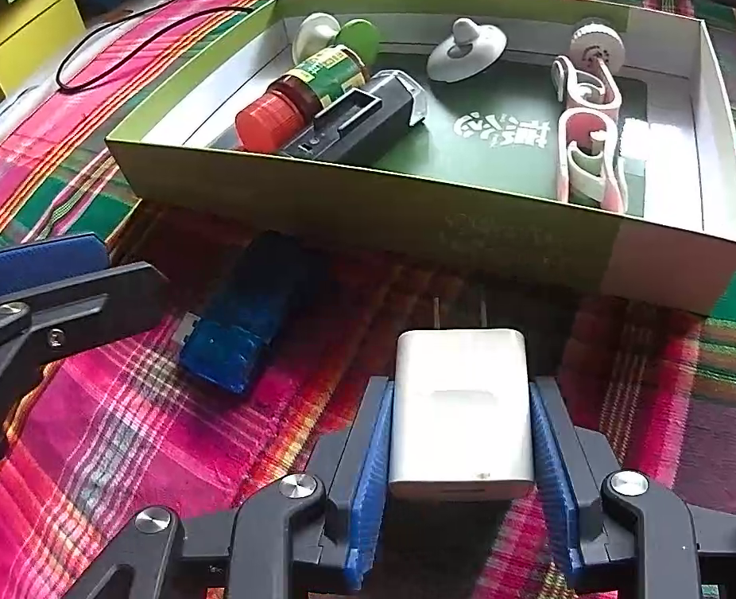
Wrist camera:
1. How much more depth does the spot at [393, 359] have than the spot at [403, 513]? [millimetres]
by 26 mm
2. Depth of the spot at [480, 282] from the viewer? [millimetres]
150 mm.
3. What is the distance between the camera and the spot at [315, 9]? [millimetres]
About 252 mm from the camera.
4. Which one is deeper in the image, the spot at [377, 14] or the spot at [710, 421]?
It would be the spot at [377, 14].
